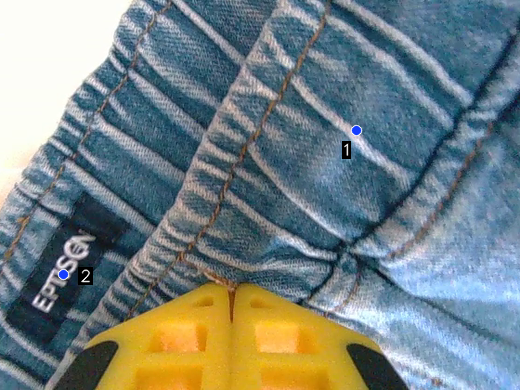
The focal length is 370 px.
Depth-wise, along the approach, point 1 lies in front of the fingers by 0.7 cm.
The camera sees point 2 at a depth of 10.3 cm.
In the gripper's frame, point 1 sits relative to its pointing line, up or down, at 4.5 cm up.
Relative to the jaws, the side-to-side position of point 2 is 4.8 cm to the left.
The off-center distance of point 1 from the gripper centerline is 2.7 cm to the right.
